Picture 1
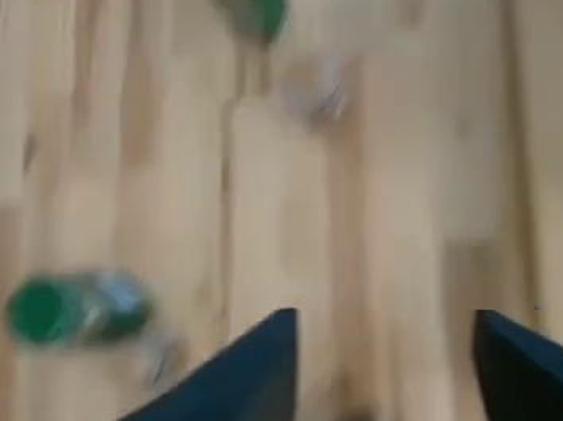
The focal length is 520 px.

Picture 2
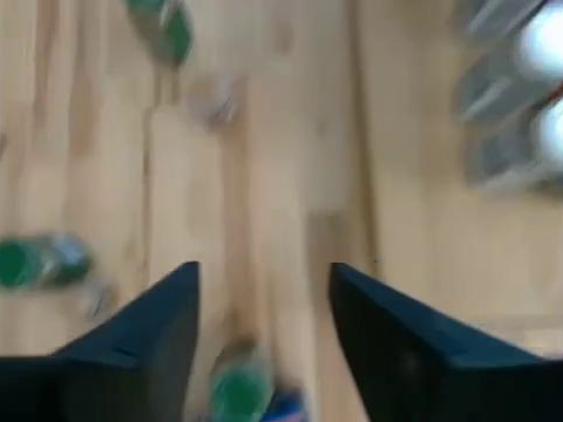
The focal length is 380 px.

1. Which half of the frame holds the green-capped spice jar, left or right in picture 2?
left
